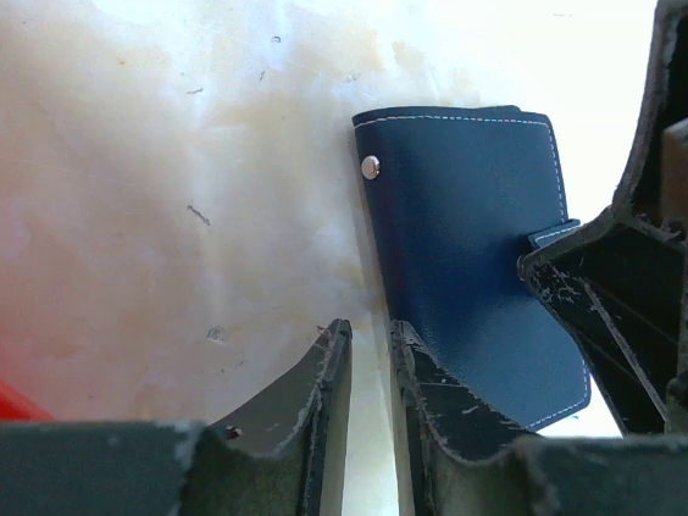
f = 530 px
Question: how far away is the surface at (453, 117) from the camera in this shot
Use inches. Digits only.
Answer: 6.4

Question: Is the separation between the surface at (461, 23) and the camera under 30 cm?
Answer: yes

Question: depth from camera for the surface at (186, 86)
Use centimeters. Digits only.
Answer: 14.0

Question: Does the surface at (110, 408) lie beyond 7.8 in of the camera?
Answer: no

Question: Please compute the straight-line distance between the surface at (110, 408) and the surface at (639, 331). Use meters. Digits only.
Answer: 0.122

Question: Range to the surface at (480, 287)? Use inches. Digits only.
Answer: 6.4

